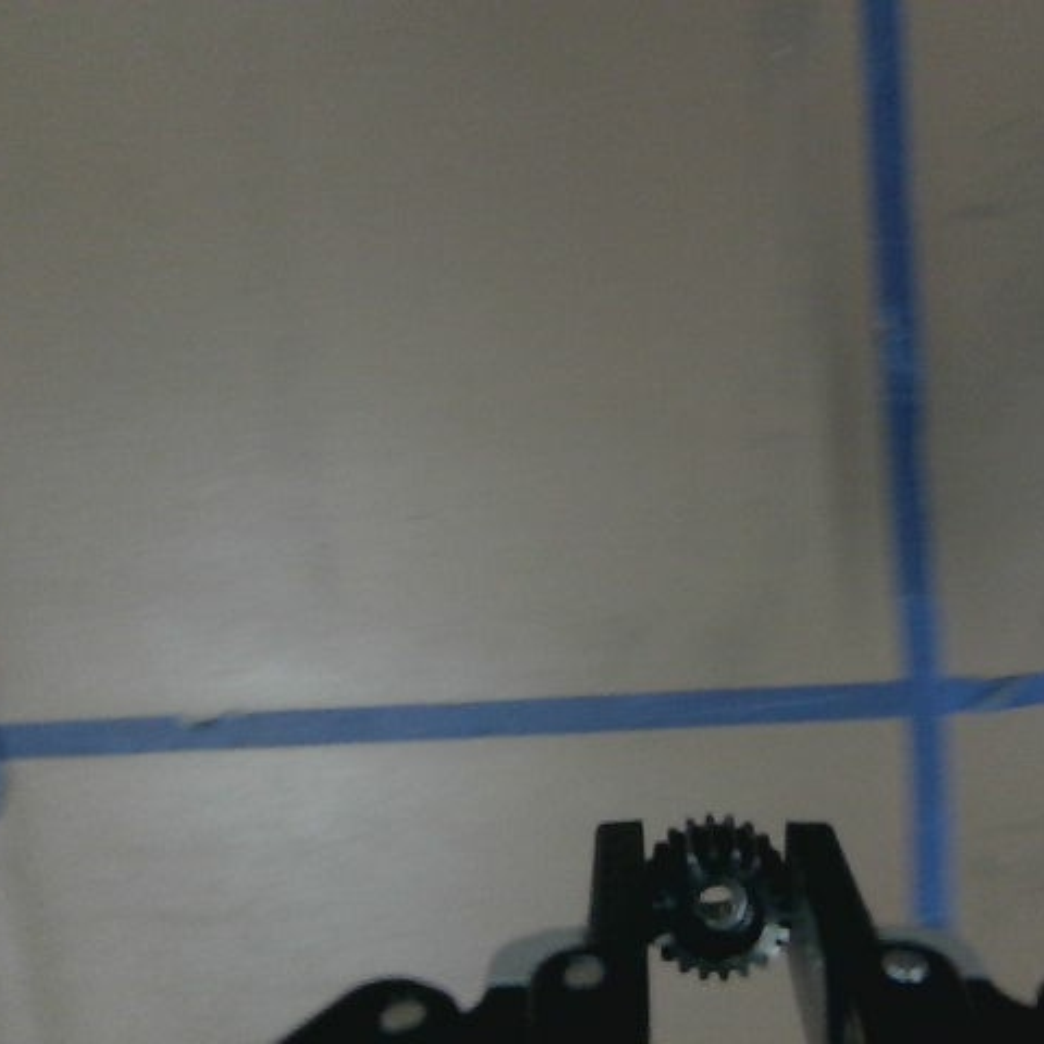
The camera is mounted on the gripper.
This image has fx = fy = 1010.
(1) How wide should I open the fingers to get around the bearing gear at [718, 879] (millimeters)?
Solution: 18 millimeters
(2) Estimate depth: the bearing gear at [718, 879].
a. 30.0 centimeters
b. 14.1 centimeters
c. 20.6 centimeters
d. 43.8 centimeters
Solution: b
